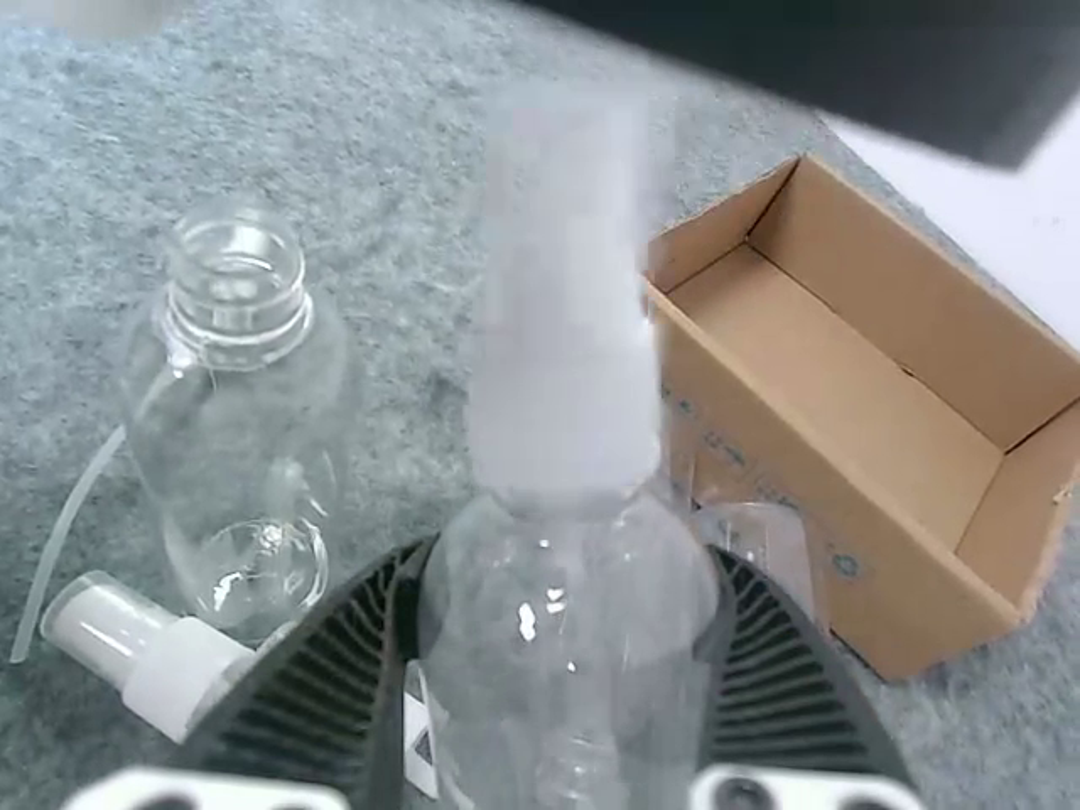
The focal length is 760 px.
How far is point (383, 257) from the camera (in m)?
0.266
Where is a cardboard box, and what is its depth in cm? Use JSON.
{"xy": [863, 405], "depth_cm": 30.4}
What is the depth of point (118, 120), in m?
0.262
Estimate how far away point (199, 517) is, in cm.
18.3
